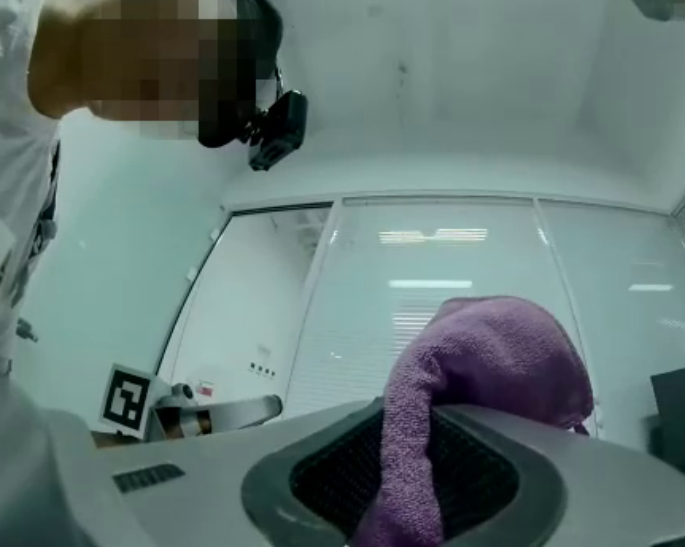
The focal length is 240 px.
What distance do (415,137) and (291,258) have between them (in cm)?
164.0

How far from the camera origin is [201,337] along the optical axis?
170.6cm

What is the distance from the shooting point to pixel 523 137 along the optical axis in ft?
5.374

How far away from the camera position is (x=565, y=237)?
38.68 inches

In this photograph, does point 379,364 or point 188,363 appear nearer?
point 379,364

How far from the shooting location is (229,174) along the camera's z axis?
6.596 feet

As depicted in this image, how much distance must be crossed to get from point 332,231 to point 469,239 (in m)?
0.806

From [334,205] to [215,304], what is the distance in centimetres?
114.3

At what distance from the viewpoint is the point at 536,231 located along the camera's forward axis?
107.9 centimetres

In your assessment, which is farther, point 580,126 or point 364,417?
point 580,126

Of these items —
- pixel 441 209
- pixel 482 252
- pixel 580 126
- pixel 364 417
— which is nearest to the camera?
pixel 364 417

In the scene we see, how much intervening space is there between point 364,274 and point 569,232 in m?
1.238

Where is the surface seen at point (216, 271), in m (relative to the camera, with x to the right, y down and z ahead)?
(-0.958, -0.021, 1.817)

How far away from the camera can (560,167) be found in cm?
129.7

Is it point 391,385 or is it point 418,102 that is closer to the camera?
point 391,385

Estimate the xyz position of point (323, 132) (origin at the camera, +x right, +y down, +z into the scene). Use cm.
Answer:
(-25.3, -147.6, 238.9)

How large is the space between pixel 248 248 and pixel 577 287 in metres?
2.345

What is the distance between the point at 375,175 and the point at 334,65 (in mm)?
1390

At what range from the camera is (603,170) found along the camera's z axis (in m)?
1.174

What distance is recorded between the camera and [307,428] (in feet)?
0.256

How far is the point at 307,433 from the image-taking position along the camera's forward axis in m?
0.075

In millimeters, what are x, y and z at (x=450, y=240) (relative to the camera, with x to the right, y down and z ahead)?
(586, -185, 1215)

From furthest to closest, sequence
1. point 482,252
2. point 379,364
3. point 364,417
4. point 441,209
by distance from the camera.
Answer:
point 441,209
point 482,252
point 379,364
point 364,417
